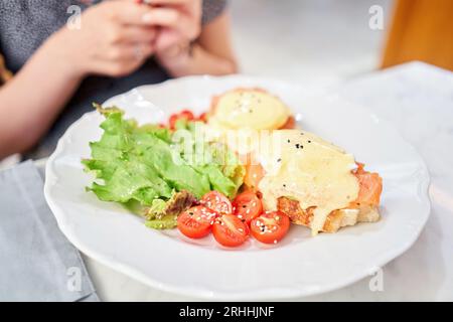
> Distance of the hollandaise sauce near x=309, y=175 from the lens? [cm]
51.3 cm, roughly.
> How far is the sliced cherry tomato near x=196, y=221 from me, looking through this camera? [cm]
51.0 cm from the camera.
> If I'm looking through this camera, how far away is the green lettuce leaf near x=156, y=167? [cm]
About 55.0 cm from the camera.
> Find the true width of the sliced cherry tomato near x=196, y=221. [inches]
About 0.9 in across.
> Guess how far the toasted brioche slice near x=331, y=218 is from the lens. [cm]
Close to 50.7 cm.
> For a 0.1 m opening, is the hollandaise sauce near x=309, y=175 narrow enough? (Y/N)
Y
